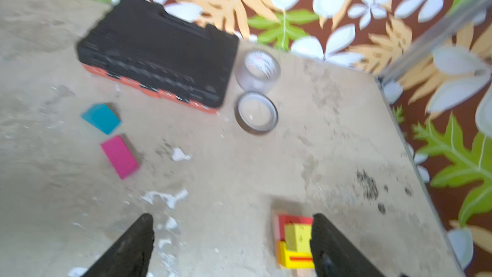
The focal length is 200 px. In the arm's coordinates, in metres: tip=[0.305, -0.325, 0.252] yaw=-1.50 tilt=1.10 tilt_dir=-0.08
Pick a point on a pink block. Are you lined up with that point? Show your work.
Pink block: at (115, 148)
Spot straight below the gripper: (180, 252)
Gap right in the image ≈ -0.117 m
Gap up in the image ≈ 0.124 m
Image right, in the arm's axes = (cos(yaw), sin(yaw)) = (cos(-1.50), sin(-1.50)) = (0.071, -0.997)
Image up, in the arm's axes = (-sin(yaw), cos(yaw)) = (0.997, 0.071)
Move = gap right × image right + gap up × image up = -0.117 × (0.071, -0.997) + 0.124 × (0.997, 0.071) = (0.115, 0.125) m
Goal = tip + move = (0.305, -0.325) + (0.115, 0.125) = (0.420, -0.200) m
Length of the move = √(0.115² + 0.125²) = 0.170 m
Lined up (within 0.02 m)? 0.170 ≥ 0.02, so no
